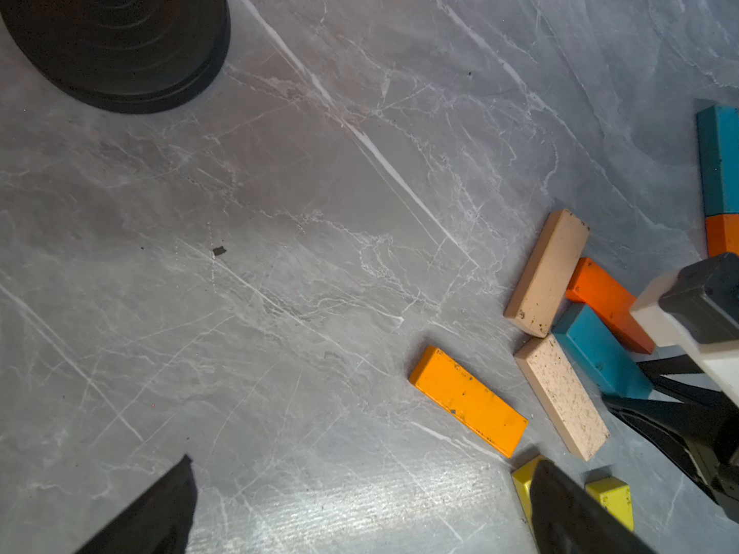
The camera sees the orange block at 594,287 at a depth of 25.9 centimetres.
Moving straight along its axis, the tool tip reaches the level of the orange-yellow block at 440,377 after 11.3 centimetres.
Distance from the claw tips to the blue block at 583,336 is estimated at 22.4 centimetres.
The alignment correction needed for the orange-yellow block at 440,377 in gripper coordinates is 4.8 centimetres to the right and 6.3 centimetres down.
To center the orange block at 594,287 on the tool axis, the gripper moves 17.2 centimetres to the right and 3.0 centimetres down.
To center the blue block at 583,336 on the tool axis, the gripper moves 16.0 centimetres to the right and 5.7 centimetres down.
